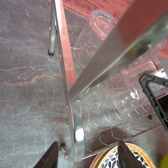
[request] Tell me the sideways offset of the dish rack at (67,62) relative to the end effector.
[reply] left 2.3cm
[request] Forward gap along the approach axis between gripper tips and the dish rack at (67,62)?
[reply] 6.3cm
